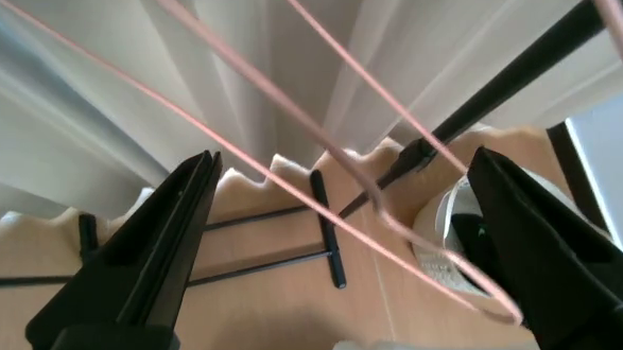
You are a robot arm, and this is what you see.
A string stretched from pixel column 590, row 140 to pixel column 244, row 121 would measure 48.6 inches.
Pixel column 324, row 140 is at a depth of 35.7 inches.
The z-distance from the camera to pixel column 590, row 140 is 47.7 inches.
Seen from the camera, pixel column 445, row 334 lies at a depth of 44.8 inches.
